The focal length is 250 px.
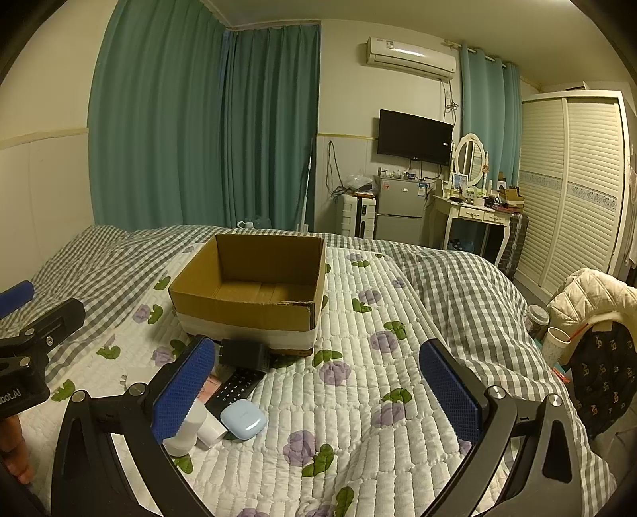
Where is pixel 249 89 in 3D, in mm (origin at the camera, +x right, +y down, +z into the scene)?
(-677, -1738, 1875)

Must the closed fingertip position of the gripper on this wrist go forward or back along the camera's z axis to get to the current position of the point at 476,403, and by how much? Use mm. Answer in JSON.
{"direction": "back", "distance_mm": 73}

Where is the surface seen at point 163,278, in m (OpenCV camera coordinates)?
(-0.338, 0.025, 0.459)

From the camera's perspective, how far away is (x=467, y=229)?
212.9 cm

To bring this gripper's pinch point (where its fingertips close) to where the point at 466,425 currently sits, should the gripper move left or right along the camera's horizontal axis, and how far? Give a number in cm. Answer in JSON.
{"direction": "right", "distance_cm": 4.7}

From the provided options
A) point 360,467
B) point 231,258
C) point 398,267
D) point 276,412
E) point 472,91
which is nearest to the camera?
point 360,467

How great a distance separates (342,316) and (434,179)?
218.1 cm

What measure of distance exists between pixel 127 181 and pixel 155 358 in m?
1.21

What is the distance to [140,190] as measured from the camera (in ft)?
3.64

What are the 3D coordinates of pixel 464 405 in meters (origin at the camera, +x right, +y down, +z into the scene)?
(0.048, 0.046, 0.061)

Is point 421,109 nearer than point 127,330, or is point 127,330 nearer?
point 127,330

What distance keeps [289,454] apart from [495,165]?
2.80 metres

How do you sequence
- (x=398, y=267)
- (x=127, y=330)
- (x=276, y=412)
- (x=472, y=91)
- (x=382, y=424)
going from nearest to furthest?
1. (x=382, y=424)
2. (x=276, y=412)
3. (x=127, y=330)
4. (x=398, y=267)
5. (x=472, y=91)

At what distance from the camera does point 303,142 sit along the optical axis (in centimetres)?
212.3

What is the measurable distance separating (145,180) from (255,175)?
1.25 meters

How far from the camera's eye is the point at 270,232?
73.2cm

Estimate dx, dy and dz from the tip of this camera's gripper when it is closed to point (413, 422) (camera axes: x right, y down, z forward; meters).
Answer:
(0.096, 0.122, 0.071)

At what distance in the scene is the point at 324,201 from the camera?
7.469 ft

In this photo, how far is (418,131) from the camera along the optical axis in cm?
187.6

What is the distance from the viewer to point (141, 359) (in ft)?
0.96

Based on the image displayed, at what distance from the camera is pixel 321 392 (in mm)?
294

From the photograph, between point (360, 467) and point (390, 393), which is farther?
point (390, 393)

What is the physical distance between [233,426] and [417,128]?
2.41 metres

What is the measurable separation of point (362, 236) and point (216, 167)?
1.52 metres

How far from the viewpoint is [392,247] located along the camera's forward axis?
2.180 ft

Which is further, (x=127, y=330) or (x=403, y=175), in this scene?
(x=403, y=175)

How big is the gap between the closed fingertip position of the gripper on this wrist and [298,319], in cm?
18.6
